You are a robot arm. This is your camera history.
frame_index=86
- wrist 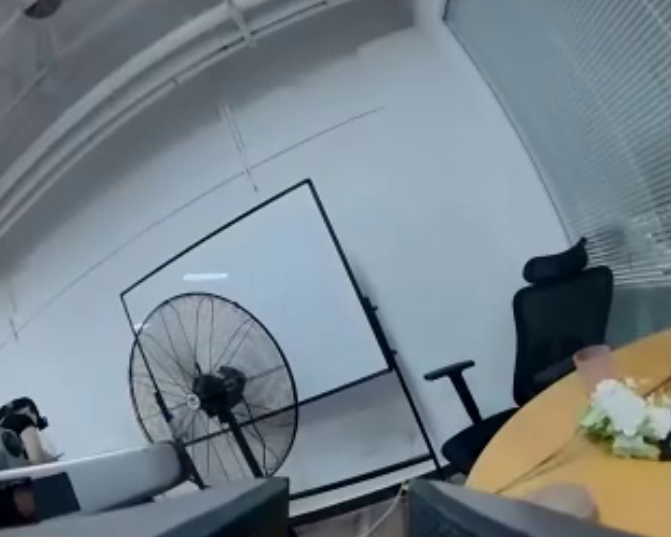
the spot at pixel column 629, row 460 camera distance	0.32 metres
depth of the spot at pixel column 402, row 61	1.81 metres
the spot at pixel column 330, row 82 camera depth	1.88 metres
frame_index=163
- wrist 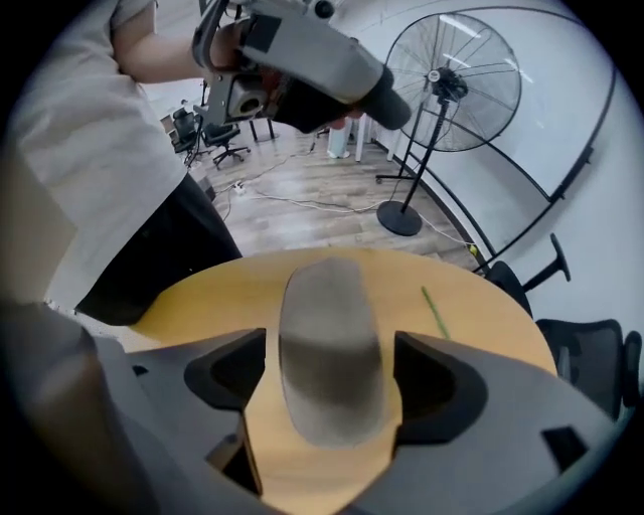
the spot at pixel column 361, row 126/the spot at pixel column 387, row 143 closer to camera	the spot at pixel column 361, row 126
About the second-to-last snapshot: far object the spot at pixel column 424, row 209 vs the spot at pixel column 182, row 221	the spot at pixel column 182, row 221
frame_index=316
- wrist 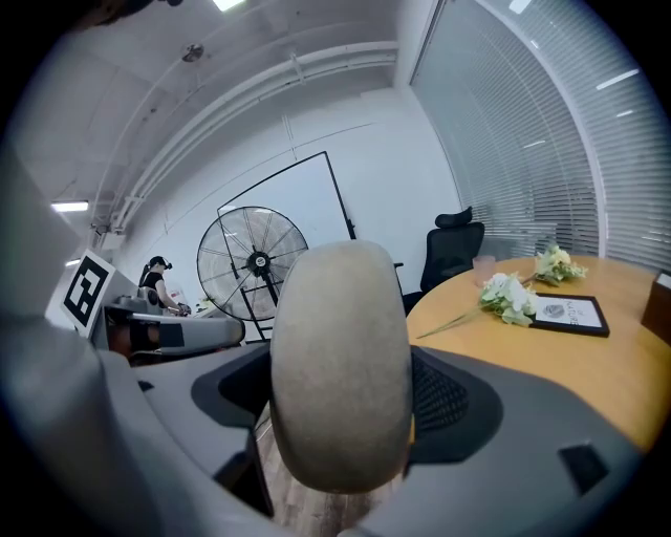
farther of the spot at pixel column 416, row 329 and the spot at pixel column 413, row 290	the spot at pixel column 413, row 290
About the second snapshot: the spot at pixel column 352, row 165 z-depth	1.68 metres
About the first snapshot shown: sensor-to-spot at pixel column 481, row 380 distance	1.50 metres
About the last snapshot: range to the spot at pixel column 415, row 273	1.43 metres
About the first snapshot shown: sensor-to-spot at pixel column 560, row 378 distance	0.69 metres
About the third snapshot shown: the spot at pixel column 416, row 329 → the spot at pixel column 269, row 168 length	1.89 metres
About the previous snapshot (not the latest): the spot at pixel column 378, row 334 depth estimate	0.15 metres
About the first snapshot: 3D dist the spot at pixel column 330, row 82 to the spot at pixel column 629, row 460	2.13 metres
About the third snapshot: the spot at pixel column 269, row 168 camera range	1.46 metres
